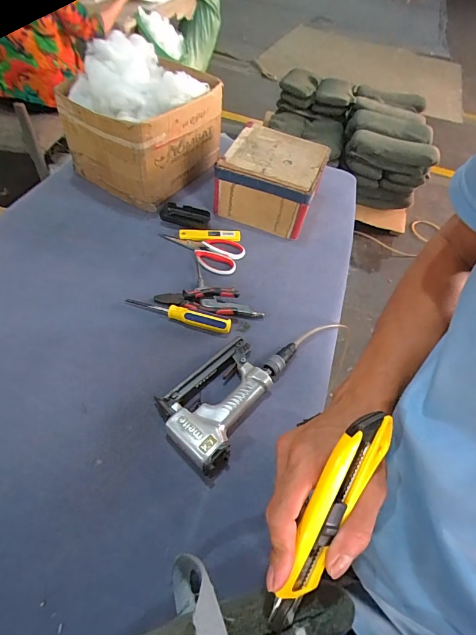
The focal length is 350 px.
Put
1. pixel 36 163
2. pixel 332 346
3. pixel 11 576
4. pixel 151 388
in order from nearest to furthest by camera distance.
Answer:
pixel 11 576
pixel 151 388
pixel 332 346
pixel 36 163

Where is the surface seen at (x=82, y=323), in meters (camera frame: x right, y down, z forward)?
(-0.277, 0.011, 0.625)

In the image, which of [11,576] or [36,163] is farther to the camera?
[36,163]

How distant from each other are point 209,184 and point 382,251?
4.422ft

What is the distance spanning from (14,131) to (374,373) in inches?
79.58

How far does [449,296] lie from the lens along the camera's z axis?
1.085 ft

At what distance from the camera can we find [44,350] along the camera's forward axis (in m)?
0.587

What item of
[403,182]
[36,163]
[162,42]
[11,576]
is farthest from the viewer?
[162,42]

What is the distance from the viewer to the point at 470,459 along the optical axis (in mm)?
224

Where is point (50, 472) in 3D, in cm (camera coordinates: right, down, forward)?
(-25.1, 20.8, 47.1)

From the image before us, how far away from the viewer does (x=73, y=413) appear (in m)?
0.518

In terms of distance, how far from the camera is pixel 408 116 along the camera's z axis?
1952 millimetres

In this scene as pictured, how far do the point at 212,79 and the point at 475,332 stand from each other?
0.839 metres

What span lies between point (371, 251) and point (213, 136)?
4.260 ft

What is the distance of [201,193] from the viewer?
86.5 cm

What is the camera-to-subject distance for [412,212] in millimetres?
2119

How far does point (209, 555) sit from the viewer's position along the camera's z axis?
43.4 cm

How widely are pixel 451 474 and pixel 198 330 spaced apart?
0.458 meters

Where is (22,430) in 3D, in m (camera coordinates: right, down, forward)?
(-0.308, 0.162, 0.501)

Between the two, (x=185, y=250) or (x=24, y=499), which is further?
(x=185, y=250)

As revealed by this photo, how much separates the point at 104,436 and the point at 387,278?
1.667 meters

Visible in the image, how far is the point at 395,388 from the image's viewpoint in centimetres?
29.8

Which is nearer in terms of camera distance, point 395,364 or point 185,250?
point 395,364
